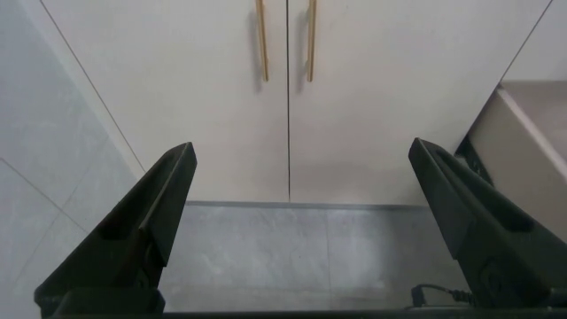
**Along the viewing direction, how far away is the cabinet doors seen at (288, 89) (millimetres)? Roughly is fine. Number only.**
559

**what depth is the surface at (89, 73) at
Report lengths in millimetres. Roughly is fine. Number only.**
537

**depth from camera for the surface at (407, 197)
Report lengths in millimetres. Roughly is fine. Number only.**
827

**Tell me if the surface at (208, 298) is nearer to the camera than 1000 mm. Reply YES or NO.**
YES

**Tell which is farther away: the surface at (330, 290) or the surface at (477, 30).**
surface at (330, 290)

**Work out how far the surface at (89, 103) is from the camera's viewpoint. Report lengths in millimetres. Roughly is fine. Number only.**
587

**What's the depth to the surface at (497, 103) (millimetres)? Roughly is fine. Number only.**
577

